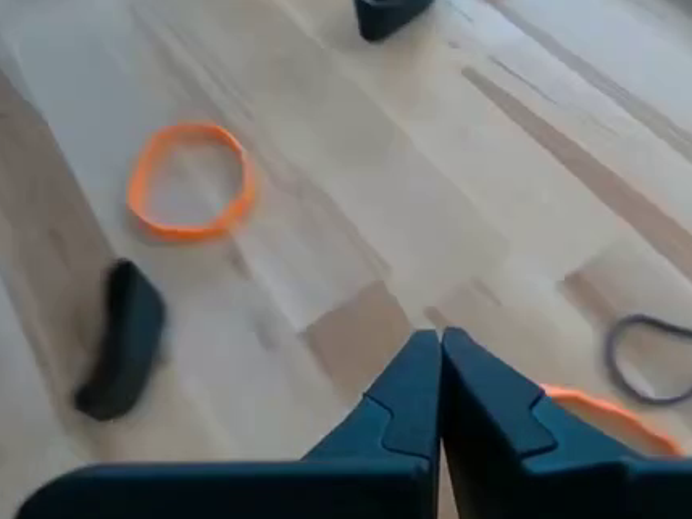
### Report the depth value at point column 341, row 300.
20.6 cm.

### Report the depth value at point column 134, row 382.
19.2 cm.

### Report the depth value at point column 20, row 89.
28.6 cm.

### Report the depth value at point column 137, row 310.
19.7 cm.

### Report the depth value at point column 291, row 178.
23.7 cm.

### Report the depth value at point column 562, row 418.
6.5 cm.

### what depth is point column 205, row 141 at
25.3 cm.

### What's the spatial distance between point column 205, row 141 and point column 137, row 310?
9.3 cm.

